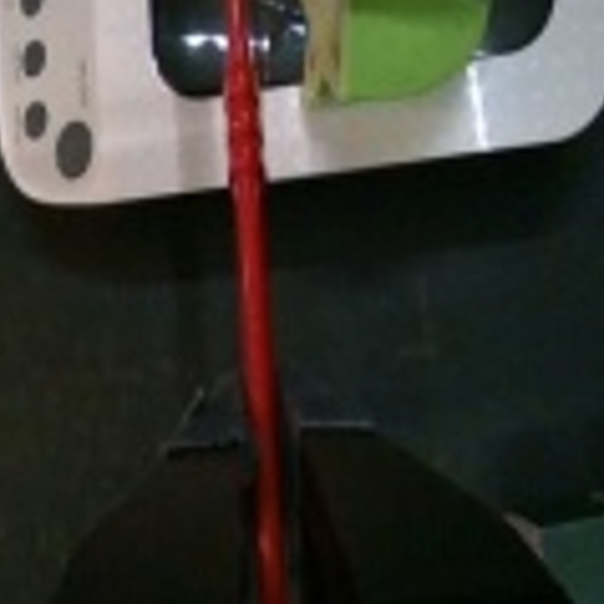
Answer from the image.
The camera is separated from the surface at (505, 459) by 235mm.
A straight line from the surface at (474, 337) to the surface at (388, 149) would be 56mm long.
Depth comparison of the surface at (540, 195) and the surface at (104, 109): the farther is the surface at (540, 195).
